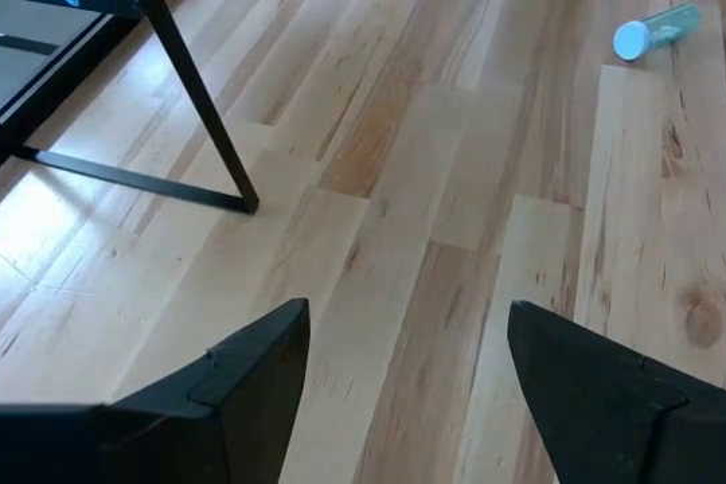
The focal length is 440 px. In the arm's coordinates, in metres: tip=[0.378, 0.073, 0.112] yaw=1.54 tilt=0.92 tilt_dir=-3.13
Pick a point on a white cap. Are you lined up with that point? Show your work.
White cap: at (633, 32)
Spot straight below the gripper: (416, 419)
Error right in the image ~ 0.175 m
Error up in the image ~ 0.264 m
Image right, in the arm's axes = (cos(yaw), sin(yaw)) = (cos(1.54), sin(1.54)) = (0.031, 1.000)
Image up, in the arm's axes = (-sin(yaw), cos(yaw)) = (-1.000, 0.031)
Move = error right * image right + error up * image up = 0.175 * (0.031, 1.000) + 0.264 * (-1.000, 0.031) = (-0.259, 0.183) m
Target = tip + move = (0.378, 0.073) + (-0.259, 0.183) = (0.119, 0.256) m
Distance to move = sqrt((-0.259)**2 + 0.183**2) = 0.317 m
Lined up (within 0.02 m)? 0.317 >= 0.02, so no
